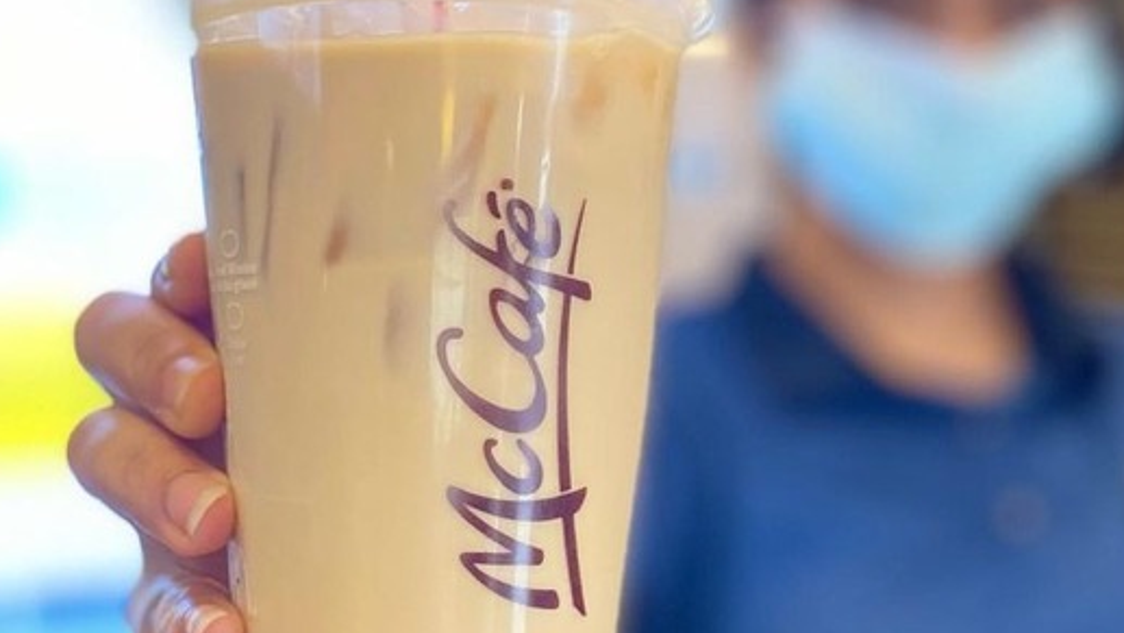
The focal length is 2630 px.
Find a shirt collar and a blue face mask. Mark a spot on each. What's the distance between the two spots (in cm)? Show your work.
Shirt collar: at (848, 383), depth ≈ 101.5 cm
Blue face mask: at (942, 127), depth ≈ 102.1 cm
Offset across the image ≈ 10.6 cm
Depth offset = 102.1 - 101.5 = 0.6 cm
Total distance = sqrt(offset across the image^2 + depth offset^2) = sqrt(10.6^2 + 0.6^2) = 10.6 cm
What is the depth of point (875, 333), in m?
1.05
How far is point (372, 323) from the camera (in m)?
0.51
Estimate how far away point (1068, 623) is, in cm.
99.3
